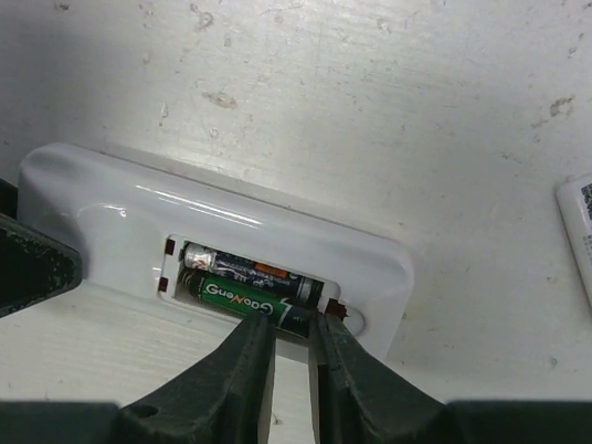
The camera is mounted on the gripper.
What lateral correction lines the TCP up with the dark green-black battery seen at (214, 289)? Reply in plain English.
Taken left-right from the claw, the dark green-black battery seen at (214, 289) is located 1.0 inches left.

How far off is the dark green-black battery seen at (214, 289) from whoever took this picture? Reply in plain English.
The distance between the camera and the dark green-black battery seen at (214, 289) comes out to 6.1 inches.

